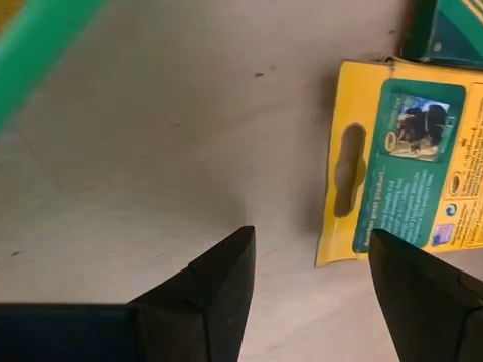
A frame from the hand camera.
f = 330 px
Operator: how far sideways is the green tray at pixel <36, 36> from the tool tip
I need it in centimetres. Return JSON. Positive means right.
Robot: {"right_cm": -7.1}
